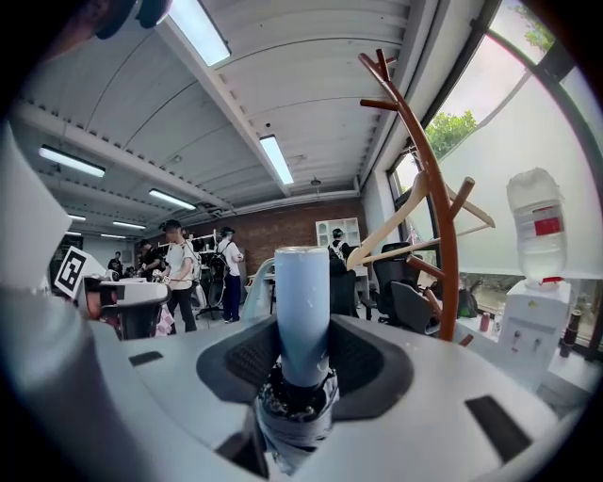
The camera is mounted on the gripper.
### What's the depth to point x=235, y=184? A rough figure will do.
306 centimetres.

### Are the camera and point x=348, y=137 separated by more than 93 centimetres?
yes

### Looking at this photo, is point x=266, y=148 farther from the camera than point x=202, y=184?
no

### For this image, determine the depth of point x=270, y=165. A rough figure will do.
I'd say 229 centimetres.

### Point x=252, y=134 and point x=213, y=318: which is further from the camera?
Point x=213, y=318.

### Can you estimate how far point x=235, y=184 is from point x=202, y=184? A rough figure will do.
Looks like 78 centimetres.

